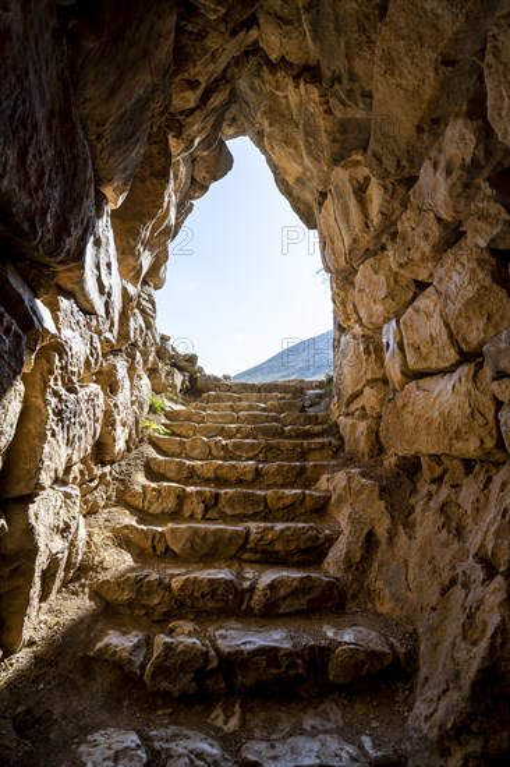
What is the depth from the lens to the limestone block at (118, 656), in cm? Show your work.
Edges: (90, 647), (142, 672)
Physical size across the view ~ 31.8 cm
Size in pixels = sqrt((142 - 90)**2 + (672 - 647)**2) = 58 px
Focal length ~ 390 px
Distance = focal length * physical size / size in pixels = 390 * 31.8 / 58 = 213.8 cm
